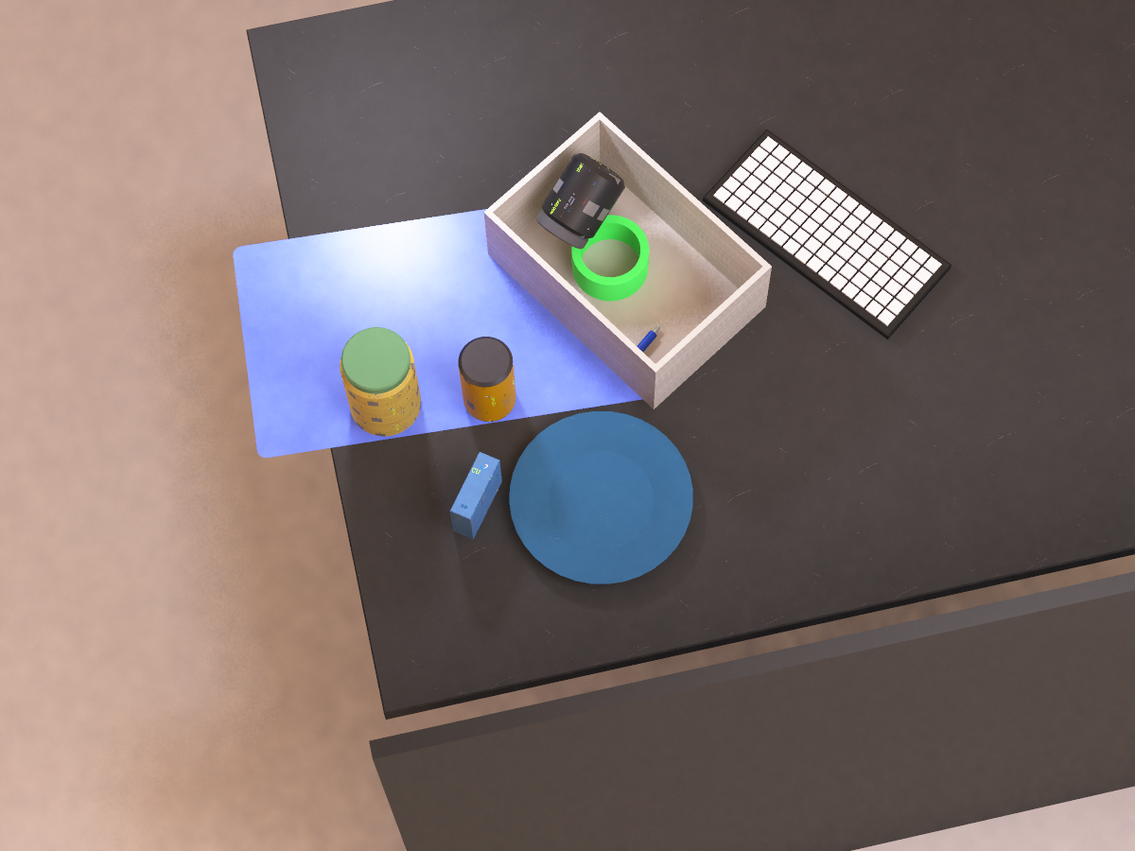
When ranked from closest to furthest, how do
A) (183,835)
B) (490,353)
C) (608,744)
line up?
(608,744) < (490,353) < (183,835)

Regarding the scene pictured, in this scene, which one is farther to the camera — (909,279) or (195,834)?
(195,834)

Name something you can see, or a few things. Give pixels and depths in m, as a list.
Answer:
- plug [648, 338]: 3.037 m
- keyboard [827, 234]: 3.084 m

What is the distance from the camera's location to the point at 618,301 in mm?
3068

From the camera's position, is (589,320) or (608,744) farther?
(589,320)

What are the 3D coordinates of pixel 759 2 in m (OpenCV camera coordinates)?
(0.255, -0.564, 3.229)

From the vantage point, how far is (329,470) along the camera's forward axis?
386.7 cm

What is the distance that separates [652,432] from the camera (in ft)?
9.80

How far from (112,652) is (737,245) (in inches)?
52.69

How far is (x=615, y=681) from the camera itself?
12.248 feet

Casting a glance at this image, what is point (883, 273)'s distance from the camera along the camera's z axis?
3.06 metres

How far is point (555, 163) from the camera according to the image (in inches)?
119.16

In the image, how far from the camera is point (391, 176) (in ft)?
10.31

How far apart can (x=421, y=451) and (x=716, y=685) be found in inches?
24.14

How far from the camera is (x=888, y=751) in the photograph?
3.04m

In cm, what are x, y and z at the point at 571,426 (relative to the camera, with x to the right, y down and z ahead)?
(0.5, 0.2, 299.4)

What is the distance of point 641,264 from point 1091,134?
0.62 meters

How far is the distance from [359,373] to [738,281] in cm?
50.9
